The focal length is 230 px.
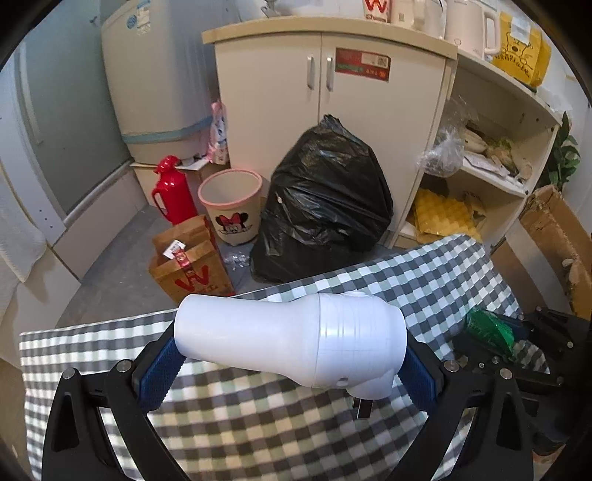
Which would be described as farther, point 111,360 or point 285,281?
point 285,281

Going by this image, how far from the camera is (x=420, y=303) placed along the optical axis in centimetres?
17.0

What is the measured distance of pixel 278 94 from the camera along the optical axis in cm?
57.0

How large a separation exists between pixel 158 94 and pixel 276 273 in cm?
76.6

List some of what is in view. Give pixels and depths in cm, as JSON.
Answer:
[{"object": "cartoon mouse", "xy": [232, 224], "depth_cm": 79.1}, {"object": "table", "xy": [426, 274], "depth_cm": 18.6}, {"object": "white cupboard", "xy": [332, 92], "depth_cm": 51.4}]

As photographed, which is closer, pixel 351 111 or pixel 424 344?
pixel 424 344

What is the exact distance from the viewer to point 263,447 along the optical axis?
109 mm

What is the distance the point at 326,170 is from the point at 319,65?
314 millimetres

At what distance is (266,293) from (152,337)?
104 mm

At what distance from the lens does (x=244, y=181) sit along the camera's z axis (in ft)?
2.75

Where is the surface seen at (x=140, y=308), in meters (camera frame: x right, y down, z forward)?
(-0.554, 0.204, 0.714)

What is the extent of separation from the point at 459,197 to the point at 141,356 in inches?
48.38

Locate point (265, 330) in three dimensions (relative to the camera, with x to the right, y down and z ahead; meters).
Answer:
(-0.009, 0.031, 0.087)

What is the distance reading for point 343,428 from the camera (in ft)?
0.38

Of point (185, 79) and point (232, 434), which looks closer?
point (232, 434)

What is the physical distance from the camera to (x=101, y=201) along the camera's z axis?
814mm

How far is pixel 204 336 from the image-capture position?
8.7cm

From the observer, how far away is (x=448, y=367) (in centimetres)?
6.4
